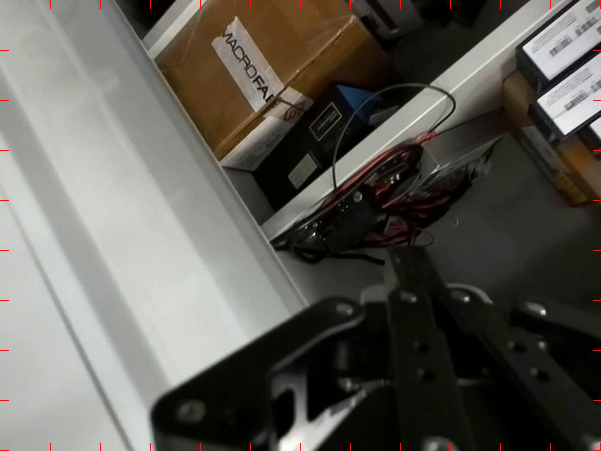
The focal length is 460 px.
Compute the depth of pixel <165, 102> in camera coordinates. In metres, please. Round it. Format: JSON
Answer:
{"answer_m": 0.54}
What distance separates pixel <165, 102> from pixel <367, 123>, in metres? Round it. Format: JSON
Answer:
{"answer_m": 0.24}
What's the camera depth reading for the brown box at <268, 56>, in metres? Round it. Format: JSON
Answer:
{"answer_m": 0.54}
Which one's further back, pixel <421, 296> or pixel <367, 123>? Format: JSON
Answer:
{"answer": "pixel <367, 123>"}
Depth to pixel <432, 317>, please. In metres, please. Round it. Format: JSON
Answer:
{"answer_m": 0.11}
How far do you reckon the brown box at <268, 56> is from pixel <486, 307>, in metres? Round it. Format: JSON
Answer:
{"answer_m": 0.48}
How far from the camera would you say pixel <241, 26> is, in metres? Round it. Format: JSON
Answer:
{"answer_m": 0.56}
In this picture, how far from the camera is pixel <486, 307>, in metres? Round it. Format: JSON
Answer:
{"answer_m": 0.12}
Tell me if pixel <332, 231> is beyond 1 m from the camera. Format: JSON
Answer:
{"answer": false}
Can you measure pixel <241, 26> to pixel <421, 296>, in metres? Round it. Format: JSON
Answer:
{"answer_m": 0.51}
